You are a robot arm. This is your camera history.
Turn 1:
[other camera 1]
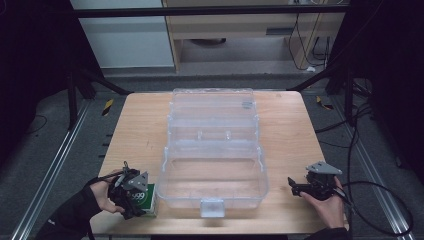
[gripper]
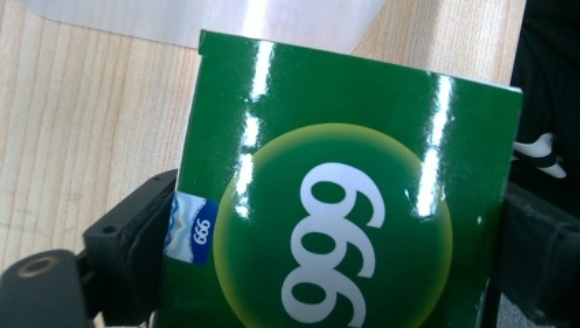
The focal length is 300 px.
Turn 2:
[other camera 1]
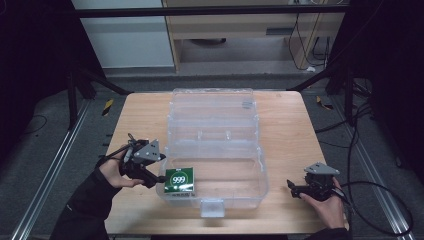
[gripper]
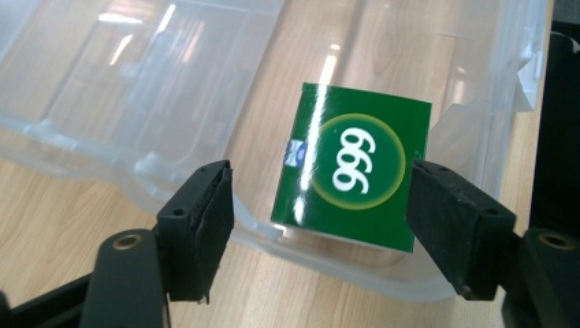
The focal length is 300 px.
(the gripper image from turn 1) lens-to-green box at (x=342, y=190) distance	7 centimeters
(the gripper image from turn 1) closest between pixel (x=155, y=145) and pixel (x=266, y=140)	pixel (x=266, y=140)
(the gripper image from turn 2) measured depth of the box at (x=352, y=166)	16 centimeters
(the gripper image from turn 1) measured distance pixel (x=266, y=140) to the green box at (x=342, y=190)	2 centimeters
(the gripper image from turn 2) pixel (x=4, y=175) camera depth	28 centimeters
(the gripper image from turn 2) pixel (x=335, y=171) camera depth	16 centimeters
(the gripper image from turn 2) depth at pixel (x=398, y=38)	27 centimeters
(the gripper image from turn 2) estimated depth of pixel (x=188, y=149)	26 centimeters
